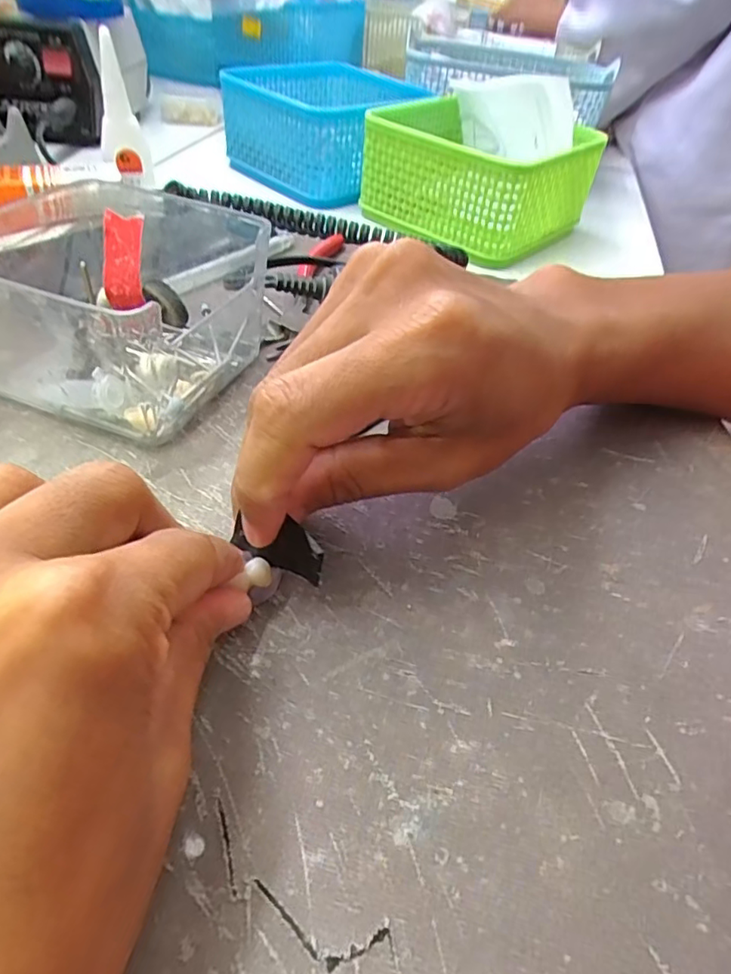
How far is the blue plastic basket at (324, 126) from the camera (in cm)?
46.9
